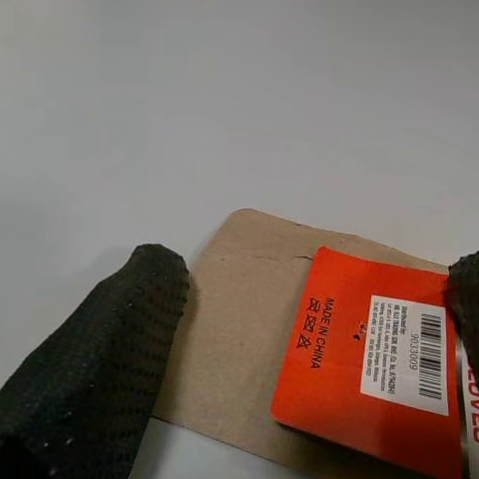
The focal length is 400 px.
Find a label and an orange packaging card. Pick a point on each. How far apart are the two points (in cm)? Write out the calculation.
Label: pixel (405, 343), depth ~ 10.2 cm
Orange packaging card: pixel (376, 381), depth ~ 9.3 cm
Offset in the image plane ~ 1.1 cm
Depth offset = 10.2 - 9.3 = 0.9 cm
Distance = sqrt(offset in the image plane**2 + depth offset**2) = sqrt(1.1**2 + 0.9**2) = 1.4 cm
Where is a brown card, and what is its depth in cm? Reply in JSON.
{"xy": [249, 271], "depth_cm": 12.1}
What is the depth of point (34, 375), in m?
0.062
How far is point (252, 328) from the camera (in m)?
0.106
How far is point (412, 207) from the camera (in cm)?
14.9
